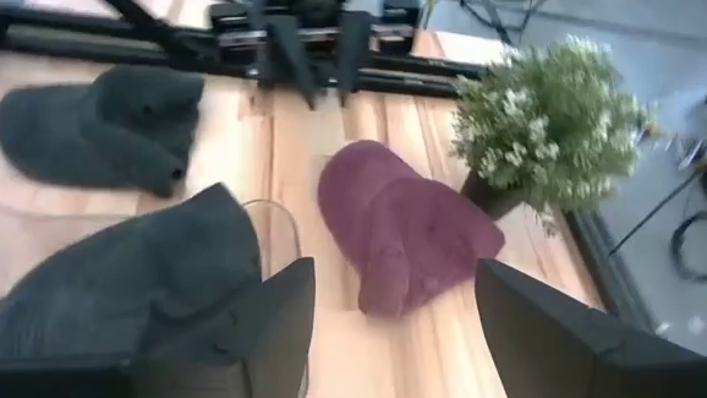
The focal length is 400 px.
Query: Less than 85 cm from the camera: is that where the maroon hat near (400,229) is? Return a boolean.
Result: True
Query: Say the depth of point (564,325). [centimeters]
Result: 6.7 cm
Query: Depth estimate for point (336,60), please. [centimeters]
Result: 35.9 cm
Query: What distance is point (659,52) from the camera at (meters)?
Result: 3.094 m
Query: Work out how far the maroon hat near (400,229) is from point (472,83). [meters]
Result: 0.174 m
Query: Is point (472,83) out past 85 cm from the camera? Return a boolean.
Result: False
